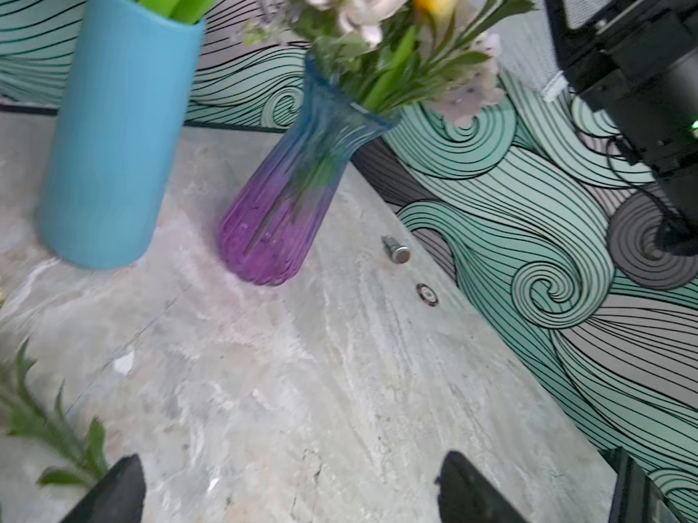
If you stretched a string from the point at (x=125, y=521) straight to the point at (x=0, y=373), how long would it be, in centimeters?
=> 24.9 centimeters.
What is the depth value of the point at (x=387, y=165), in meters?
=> 0.826 meters.
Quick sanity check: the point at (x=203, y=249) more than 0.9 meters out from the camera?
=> No.
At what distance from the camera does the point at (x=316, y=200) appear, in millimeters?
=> 387 millimeters.
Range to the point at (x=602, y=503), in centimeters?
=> 56.8 centimeters.
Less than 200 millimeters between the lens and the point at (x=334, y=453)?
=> No.
